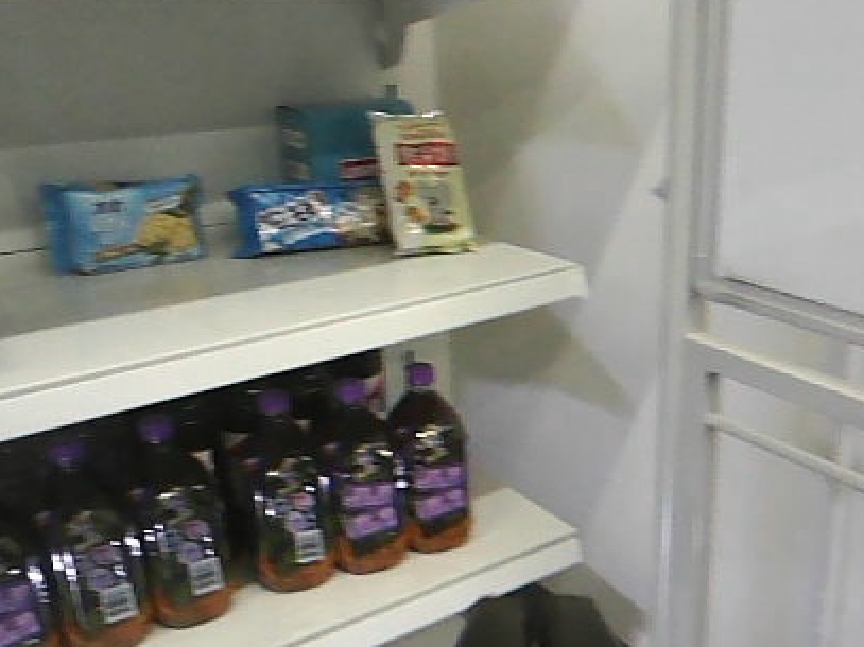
Q: I'm curious how wide the blue packet at (279,217) is.
A: 6.9 centimeters
Q: Tell me the distance from the camera to the blue packet at (279,217).
A: 111.3 centimeters
Q: Ignore everything else; how wide is the snack bag at (417,147)?
A: 8.3 centimeters
Q: Let me know the length of the blue packet at (279,217).
A: 15.6 centimeters
Q: Let me know the length of the snack bag at (417,147).
A: 14.6 centimeters
